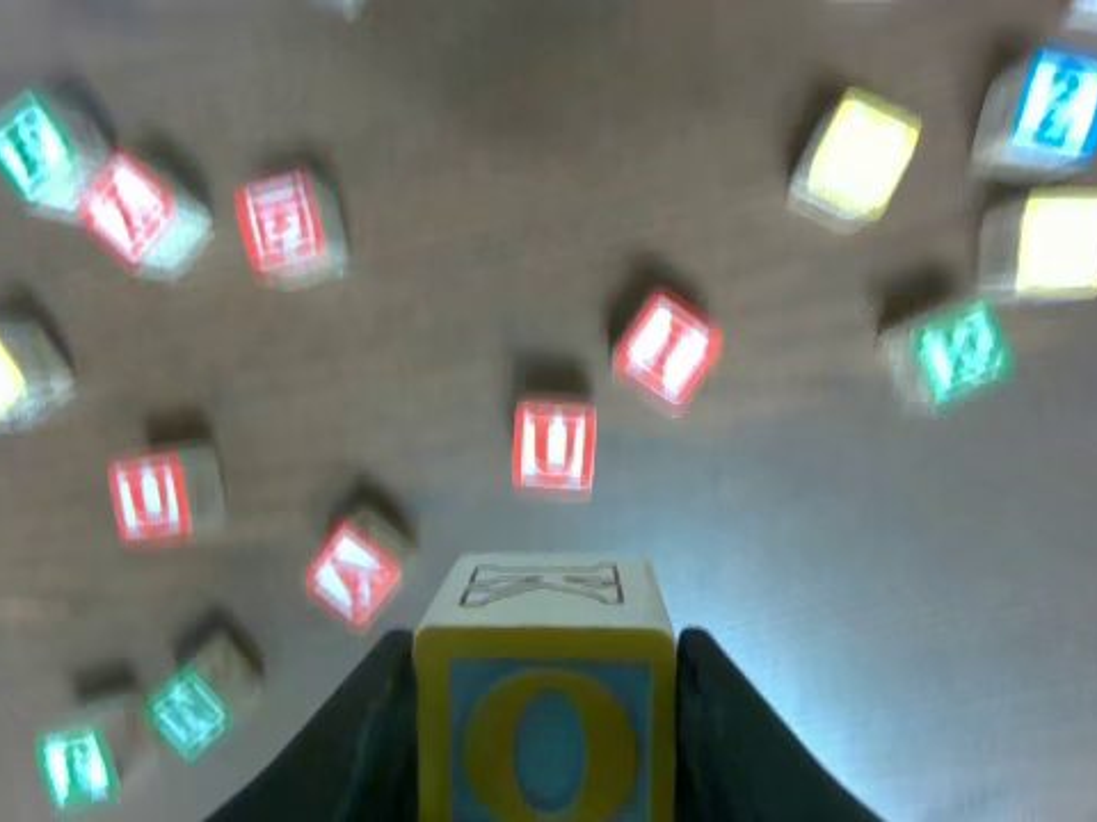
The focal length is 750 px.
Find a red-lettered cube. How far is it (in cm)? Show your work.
Position in the image: (163, 480)
Endpoints: (159, 450), (176, 542)
Size in pixels = sqrt((176 - 159)^2 + (542 - 450)^2) = 94 px
Actual size ≈ 3.7 cm
Depth = focal length * actual size / size in pixels = 750 * 3.7 / 94 = 29.5 cm
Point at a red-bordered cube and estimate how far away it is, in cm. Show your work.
Position in the image: (554, 464)
Endpoints: (551, 495), (557, 401)
Size in pixels = sqrt((557 - 551)^2 + (495 - 401)^2) = 94 px
Actual size ≈ 3.5 cm
Depth = focal length * actual size / size in pixels = 750 * 3.5 / 94 = 27.9 cm
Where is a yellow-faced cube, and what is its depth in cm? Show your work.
Position in the image: (858, 156)
Endpoints: (811, 140), (897, 183)
Size in pixels = sqrt((897 - 811)^2 + (183 - 140)^2) = 96 px
Actual size ≈ 3.4 cm
Depth = focal length * actual size / size in pixels = 750 * 3.4 / 96 = 26.6 cm
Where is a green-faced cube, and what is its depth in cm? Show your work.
Position in the image: (945, 350)
Endpoints: (931, 315), (965, 395)
Size in pixels = sqrt((965 - 931)^2 + (395 - 315)^2) = 87 px
Actual size ≈ 3.2 cm
Depth = focal length * actual size / size in pixels = 750 * 3.2 / 87 = 27.6 cm
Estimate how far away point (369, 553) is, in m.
0.285
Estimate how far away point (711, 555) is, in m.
0.307
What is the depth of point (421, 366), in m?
0.308
